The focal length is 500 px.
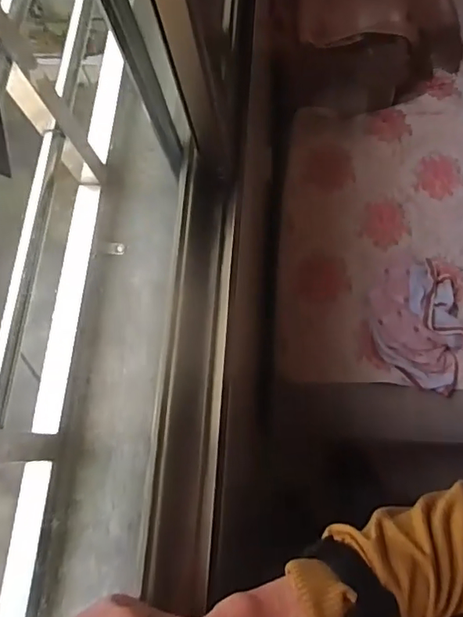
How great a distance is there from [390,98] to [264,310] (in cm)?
68.8

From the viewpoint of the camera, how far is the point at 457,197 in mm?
1128

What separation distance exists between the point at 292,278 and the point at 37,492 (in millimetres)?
667

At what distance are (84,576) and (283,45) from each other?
3.847ft

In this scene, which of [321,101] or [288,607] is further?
[321,101]

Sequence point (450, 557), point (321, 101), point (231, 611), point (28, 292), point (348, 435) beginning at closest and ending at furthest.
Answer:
point (231, 611) < point (450, 557) < point (28, 292) < point (348, 435) < point (321, 101)

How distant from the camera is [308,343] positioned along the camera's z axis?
1074 mm

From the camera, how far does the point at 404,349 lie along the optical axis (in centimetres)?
102.8

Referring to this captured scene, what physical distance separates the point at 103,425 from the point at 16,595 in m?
0.187

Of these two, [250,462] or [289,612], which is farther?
[250,462]

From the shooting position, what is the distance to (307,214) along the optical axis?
3.595ft

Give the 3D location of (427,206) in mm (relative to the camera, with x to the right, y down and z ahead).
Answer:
(480, -250, 1140)

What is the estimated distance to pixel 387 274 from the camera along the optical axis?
108.2 cm

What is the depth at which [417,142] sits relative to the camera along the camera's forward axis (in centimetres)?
126.7

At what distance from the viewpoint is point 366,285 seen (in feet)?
3.579

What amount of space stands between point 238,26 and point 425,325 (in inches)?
26.78

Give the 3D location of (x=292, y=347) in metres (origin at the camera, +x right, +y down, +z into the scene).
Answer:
(0.141, 0.085, 1.095)

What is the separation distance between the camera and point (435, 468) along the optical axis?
1409 millimetres

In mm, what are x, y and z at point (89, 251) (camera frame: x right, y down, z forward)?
(-179, -77, 692)

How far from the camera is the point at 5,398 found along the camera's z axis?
21.10 inches

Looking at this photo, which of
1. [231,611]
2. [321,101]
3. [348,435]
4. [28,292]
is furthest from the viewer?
[321,101]

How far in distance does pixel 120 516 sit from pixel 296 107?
1080mm

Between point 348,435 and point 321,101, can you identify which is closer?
point 348,435
